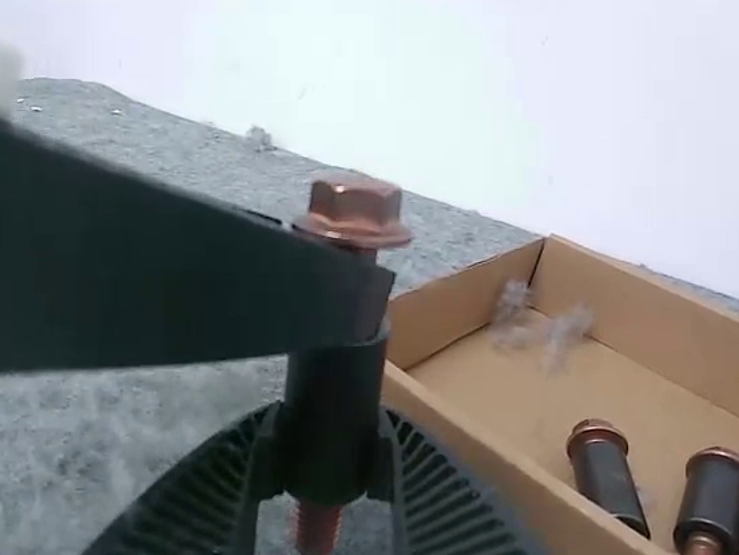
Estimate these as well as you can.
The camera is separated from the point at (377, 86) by 46.3 cm.
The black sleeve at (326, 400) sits 11.3 cm from the camera.
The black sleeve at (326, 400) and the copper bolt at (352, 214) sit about 3.6 cm from each other.
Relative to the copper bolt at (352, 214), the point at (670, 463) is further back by 13.6 cm.
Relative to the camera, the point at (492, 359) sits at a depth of 28.8 cm.
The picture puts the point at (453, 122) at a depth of 44.2 cm.
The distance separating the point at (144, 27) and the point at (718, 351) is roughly 53.2 cm.
